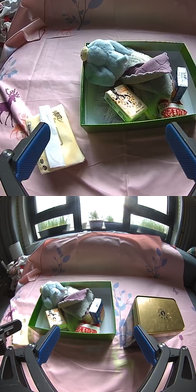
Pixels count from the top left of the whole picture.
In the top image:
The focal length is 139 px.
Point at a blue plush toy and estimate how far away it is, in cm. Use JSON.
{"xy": [107, 63], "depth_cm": 27.3}
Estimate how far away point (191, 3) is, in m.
0.41
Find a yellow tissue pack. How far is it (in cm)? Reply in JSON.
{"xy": [57, 135], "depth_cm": 22.3}
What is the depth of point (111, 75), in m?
0.27
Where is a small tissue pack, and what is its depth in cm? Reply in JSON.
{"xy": [125, 102], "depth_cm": 25.4}
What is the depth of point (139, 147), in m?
0.26
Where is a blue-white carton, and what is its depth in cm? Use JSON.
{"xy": [181, 81], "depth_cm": 26.4}
